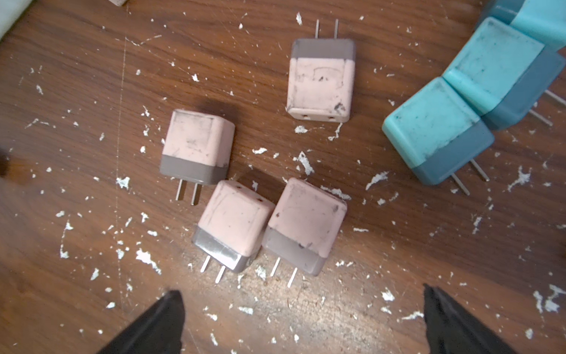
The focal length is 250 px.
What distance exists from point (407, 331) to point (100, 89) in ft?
0.988

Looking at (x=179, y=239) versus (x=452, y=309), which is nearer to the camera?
(x=452, y=309)

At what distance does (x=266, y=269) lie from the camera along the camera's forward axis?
18.8cm

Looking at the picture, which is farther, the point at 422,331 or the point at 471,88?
the point at 422,331

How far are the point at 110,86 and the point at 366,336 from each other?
276 millimetres

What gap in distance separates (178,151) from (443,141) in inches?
6.53

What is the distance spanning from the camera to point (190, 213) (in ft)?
0.670

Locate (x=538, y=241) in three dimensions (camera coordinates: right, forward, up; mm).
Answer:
(155, 148, -36)

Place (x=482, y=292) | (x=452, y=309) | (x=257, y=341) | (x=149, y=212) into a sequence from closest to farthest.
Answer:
(x=452, y=309) → (x=482, y=292) → (x=257, y=341) → (x=149, y=212)

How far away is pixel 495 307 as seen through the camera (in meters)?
0.154

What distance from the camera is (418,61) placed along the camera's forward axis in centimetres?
16.4

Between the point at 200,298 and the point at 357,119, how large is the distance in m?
0.172

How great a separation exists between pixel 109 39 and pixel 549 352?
0.387m

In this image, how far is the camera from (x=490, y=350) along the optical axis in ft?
0.205

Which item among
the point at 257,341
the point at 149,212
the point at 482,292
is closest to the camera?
the point at 482,292

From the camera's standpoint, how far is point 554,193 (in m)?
0.146

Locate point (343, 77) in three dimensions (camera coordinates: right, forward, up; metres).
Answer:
(0.037, 0.149, 0.056)

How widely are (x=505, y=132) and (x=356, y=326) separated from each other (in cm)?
15.2

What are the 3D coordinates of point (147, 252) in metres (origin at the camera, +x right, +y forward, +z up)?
(-0.110, 0.213, -0.057)

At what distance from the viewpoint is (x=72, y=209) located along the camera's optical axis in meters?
0.232

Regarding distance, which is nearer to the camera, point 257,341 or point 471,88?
point 471,88

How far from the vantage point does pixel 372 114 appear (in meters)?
0.171

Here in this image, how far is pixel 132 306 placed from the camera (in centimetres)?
21.6
